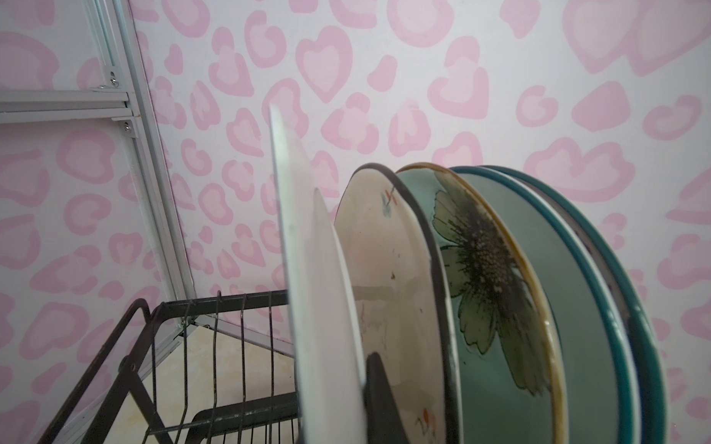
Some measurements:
**Question:** The spot at 639,17 or the spot at 118,147: which one is farther away from the camera?
**Answer:** the spot at 118,147

**Question:** which is deeper the spot at 81,275 or the spot at 588,49
**Answer:** the spot at 81,275

**Question:** distance camera the spot at 73,65
(in mm) No need to be exact.
**Answer:** about 324 mm

**Question:** What is the depth value of the spot at 224,50 (mm)? No need to be exact.
**Answer:** about 341 mm

